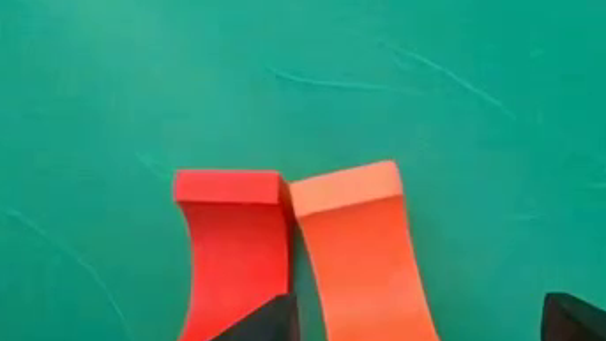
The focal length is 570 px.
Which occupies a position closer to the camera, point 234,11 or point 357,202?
point 357,202

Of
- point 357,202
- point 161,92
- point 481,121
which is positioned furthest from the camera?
point 161,92

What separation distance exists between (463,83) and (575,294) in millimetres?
76

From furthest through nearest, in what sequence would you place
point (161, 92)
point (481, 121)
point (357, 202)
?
1. point (161, 92)
2. point (481, 121)
3. point (357, 202)

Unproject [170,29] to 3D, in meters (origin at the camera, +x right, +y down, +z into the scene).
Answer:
(-0.046, -0.049, 0.212)

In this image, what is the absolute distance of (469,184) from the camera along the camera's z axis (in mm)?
178

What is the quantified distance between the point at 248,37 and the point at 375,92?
49mm

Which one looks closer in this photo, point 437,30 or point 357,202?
point 357,202

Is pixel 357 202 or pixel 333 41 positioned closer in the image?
pixel 357 202

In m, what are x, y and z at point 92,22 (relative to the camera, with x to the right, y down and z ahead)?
(-0.074, -0.052, 0.218)

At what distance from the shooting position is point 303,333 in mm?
171

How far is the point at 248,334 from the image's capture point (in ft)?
0.278

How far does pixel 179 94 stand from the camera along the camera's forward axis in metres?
0.203

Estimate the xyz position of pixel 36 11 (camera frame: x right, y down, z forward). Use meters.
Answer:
(-0.096, -0.057, 0.223)

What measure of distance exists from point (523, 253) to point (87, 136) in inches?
5.86

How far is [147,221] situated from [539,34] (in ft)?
0.473

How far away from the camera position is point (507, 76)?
0.614 ft

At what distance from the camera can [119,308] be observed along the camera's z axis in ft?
0.600

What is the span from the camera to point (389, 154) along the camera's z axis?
7.26 inches

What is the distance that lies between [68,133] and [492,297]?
151mm

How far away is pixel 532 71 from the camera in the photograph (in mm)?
186

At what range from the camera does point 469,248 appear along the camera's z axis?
6.74 inches

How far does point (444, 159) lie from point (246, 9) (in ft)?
0.290
